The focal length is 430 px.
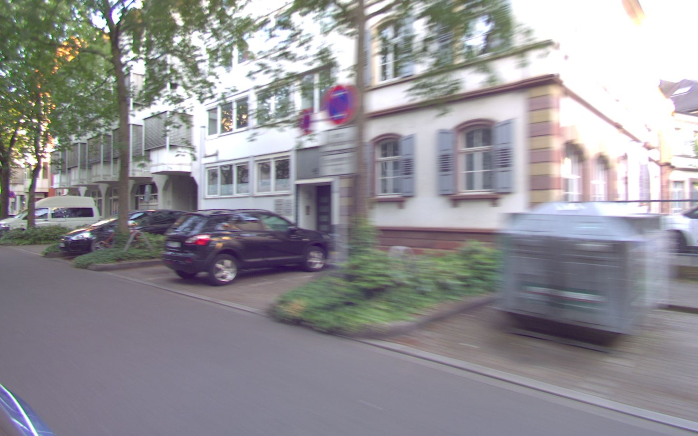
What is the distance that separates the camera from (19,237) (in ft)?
67.9

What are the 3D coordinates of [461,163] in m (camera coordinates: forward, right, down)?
(11.70, 3.11, -1.47)

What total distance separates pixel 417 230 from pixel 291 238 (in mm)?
3899

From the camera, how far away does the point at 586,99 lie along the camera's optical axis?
11.6 meters

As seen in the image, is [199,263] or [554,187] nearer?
[199,263]

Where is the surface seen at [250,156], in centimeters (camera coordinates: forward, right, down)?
(1851, -423, -259)

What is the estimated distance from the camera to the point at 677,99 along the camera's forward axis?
36.3m

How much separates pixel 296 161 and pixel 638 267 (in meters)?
13.4

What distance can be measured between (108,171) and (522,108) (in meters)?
26.7

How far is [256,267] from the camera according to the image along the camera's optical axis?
1002 cm

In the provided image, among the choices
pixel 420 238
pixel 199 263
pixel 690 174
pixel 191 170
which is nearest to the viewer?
pixel 199 263

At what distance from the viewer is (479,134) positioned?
472 inches

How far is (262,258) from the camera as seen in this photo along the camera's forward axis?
32.8 feet

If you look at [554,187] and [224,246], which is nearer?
[224,246]

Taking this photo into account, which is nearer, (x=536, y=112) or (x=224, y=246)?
(x=224, y=246)

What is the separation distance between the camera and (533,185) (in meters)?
10.2

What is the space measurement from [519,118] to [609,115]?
5.26m

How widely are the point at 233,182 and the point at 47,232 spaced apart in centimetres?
995

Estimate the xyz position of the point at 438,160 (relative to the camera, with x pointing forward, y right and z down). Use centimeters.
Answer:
(1206, 254, -160)

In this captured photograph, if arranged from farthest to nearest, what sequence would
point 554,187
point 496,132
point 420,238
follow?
point 420,238 → point 496,132 → point 554,187

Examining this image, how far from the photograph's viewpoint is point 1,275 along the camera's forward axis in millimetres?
10932

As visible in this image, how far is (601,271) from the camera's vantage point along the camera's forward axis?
14.9ft

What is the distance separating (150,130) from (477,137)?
17.8 meters
